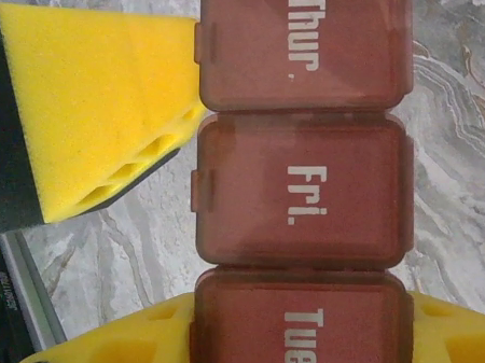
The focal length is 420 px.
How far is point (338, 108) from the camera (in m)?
0.076
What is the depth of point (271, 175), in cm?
7.6
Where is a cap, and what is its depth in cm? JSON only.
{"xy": [295, 37], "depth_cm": 7.7}
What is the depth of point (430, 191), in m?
0.179
